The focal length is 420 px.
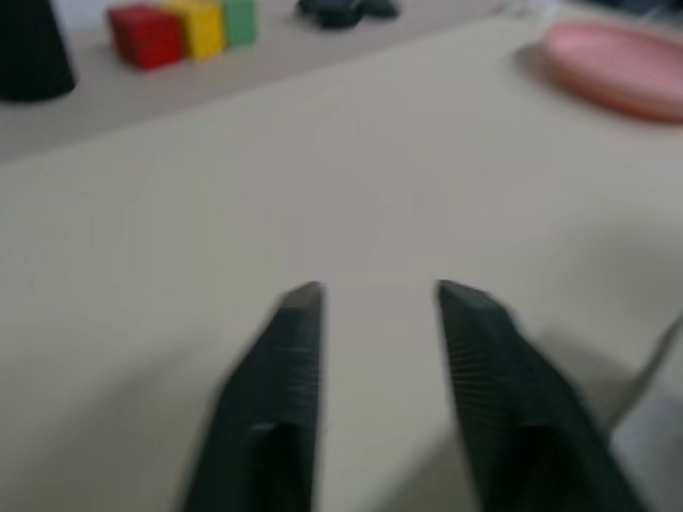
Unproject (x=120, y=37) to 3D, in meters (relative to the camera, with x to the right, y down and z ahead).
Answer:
(-0.178, -0.178, 0.334)

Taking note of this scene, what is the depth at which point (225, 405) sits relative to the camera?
0.202 ft

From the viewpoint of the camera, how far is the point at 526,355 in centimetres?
6.7

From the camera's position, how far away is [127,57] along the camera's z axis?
1.122ft

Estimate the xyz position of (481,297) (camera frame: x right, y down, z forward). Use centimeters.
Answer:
(2.9, 0.8, 8.6)

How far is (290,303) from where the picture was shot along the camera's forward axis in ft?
0.272

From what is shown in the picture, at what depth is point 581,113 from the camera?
0.355 meters

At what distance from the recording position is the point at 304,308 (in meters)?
0.080

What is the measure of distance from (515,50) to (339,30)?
7.50 inches

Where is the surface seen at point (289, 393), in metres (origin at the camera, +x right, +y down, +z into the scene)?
(-0.008, 0.020, 0.061)

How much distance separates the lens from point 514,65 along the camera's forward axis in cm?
41.7

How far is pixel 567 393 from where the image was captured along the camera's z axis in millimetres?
61

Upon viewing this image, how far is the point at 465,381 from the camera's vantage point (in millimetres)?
78
